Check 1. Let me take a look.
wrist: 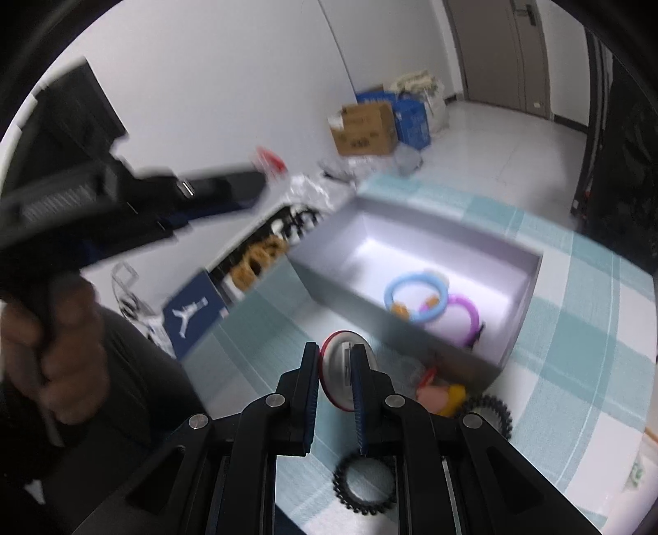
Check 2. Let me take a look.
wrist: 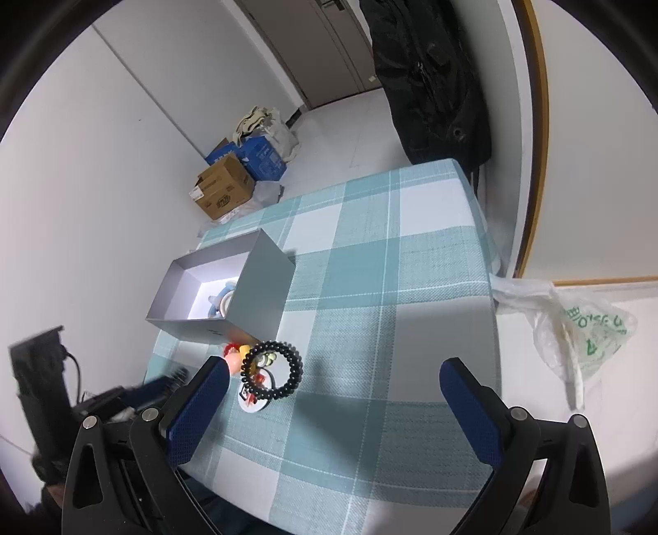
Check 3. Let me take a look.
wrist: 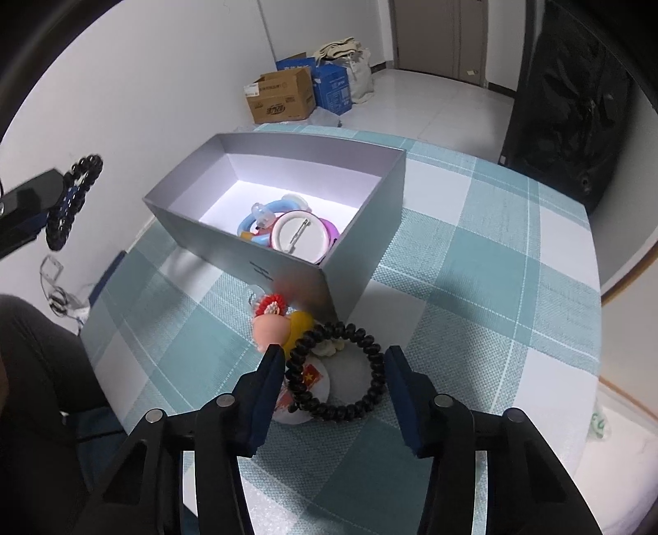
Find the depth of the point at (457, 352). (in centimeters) roughly 12.8 cm
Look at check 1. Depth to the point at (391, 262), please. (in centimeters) roughly 25.0 cm
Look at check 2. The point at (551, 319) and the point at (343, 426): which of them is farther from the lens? the point at (551, 319)
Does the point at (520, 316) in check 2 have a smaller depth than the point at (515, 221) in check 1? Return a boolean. false
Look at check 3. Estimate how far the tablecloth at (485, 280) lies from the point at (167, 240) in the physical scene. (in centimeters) roughly 28.0 cm
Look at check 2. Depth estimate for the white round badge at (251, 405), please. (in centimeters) roughly 19.2 cm
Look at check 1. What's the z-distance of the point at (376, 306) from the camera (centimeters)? roughly 15.4 cm
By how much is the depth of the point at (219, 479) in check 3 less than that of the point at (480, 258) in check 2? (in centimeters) 13.6 cm
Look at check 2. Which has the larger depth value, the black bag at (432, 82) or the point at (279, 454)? the black bag at (432, 82)
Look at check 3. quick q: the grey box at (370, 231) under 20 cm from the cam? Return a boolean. true
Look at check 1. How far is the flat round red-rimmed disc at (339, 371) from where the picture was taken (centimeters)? roughly 11.8 cm
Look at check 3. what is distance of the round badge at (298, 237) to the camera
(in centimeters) roughly 16.2 cm
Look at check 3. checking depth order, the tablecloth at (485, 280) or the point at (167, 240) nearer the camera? the tablecloth at (485, 280)
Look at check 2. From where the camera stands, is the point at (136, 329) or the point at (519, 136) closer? the point at (519, 136)
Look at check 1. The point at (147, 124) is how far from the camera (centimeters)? roughly 56.0 cm
